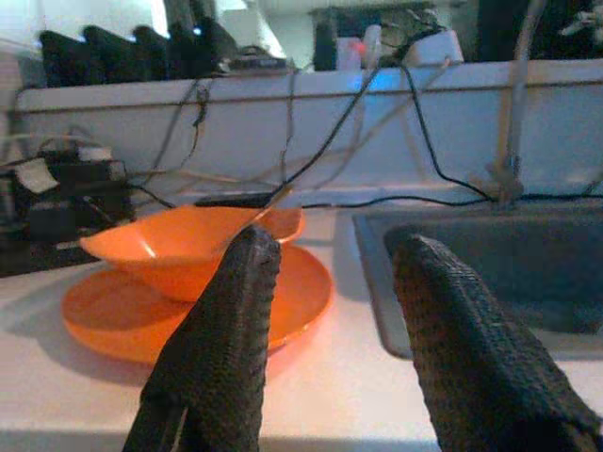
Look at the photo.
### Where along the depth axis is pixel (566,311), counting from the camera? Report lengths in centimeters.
61.0cm or so.

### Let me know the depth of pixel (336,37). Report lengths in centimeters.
About 68.6cm from the camera.

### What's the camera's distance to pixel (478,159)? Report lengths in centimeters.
About 66.8cm from the camera.

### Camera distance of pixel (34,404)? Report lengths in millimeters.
241mm.

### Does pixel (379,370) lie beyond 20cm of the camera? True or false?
true

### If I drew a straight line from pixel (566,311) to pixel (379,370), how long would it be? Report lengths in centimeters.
About 52.0cm apart.

